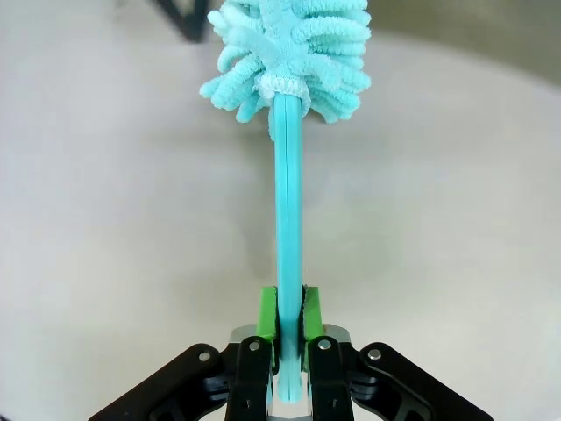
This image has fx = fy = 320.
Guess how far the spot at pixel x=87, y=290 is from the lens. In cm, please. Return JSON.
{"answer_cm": 19.8}

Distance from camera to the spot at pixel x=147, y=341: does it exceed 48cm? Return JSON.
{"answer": false}

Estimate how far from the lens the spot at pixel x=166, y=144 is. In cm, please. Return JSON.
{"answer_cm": 18.1}

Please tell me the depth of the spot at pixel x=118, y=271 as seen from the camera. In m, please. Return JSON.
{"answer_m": 0.195}

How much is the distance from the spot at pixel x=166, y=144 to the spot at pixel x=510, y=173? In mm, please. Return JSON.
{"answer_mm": 239}

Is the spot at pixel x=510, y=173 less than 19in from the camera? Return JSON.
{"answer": true}

